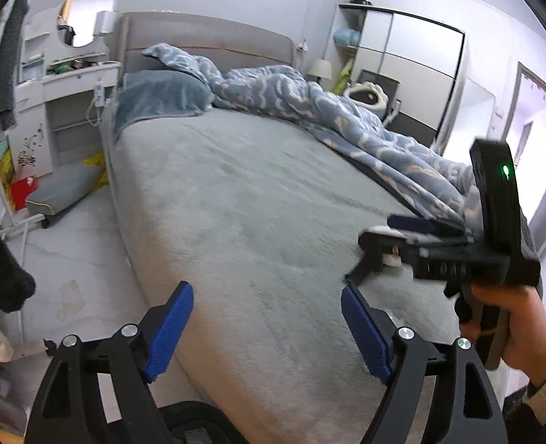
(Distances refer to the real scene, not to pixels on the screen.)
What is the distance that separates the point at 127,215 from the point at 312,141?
608mm

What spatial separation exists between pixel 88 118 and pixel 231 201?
1471mm

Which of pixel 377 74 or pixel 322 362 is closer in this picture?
pixel 322 362

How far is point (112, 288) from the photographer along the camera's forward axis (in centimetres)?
59.3

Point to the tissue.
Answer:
(392, 259)

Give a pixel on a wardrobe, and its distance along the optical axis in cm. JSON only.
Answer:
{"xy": [409, 72], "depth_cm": 153.8}

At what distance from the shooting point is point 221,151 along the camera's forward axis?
1.605 feet

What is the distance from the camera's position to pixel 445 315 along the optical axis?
227mm

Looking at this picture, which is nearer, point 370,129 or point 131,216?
point 131,216

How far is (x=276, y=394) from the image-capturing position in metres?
0.159

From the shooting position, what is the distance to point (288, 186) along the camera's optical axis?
16.45 inches

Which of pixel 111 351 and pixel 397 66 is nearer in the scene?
pixel 111 351

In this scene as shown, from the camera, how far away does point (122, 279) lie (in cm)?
63.0

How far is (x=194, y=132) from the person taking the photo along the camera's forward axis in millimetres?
572

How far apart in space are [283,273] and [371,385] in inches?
6.13

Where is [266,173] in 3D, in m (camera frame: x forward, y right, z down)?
(0.440, -0.013, -0.094)

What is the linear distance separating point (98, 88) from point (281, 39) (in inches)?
63.01

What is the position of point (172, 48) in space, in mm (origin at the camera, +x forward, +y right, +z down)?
(872, -533, -938)

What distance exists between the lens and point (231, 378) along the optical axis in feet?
0.601

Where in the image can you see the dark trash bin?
(194, 434)
